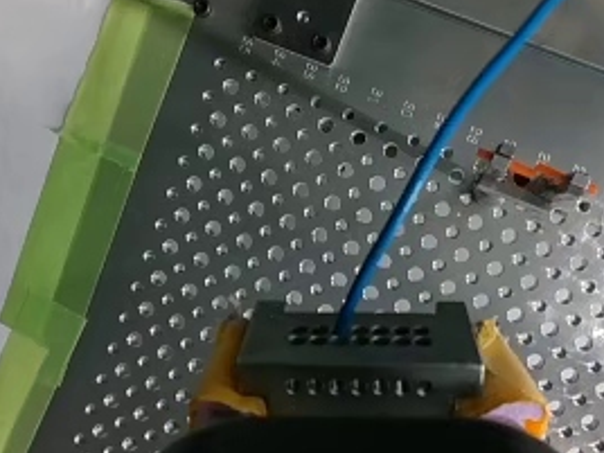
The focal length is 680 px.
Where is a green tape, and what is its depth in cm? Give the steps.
Pixel: (122, 89)
Edge pixels: (28, 238), (103, 264)
Size in the image = √((103 − 28)² + (264 − 238)²) = 79 px
True size ≈ 4.8 cm
Depth = focal length × true size ÷ size in the image = 680 × 4.8 ÷ 79 = 41.3 cm
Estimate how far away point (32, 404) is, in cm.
41.5
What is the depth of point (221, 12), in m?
0.388
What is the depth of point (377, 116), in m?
0.384
